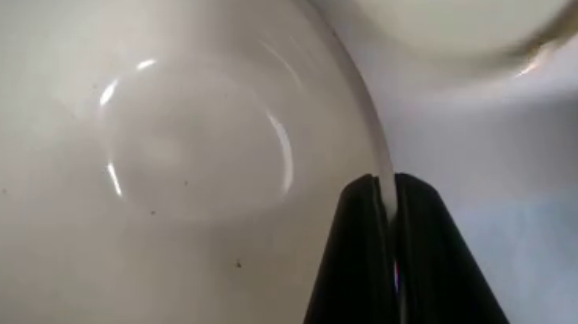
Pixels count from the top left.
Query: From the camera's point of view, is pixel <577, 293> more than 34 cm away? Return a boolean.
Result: true
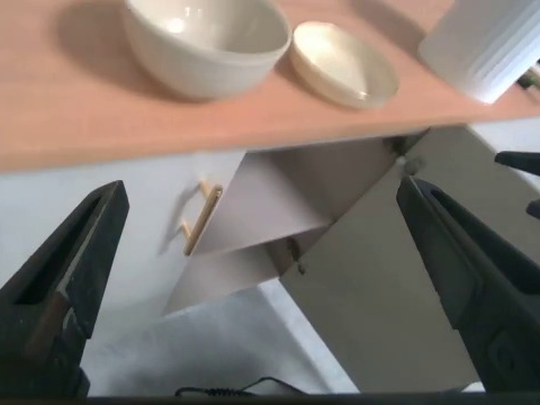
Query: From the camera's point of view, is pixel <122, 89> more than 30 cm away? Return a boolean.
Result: false
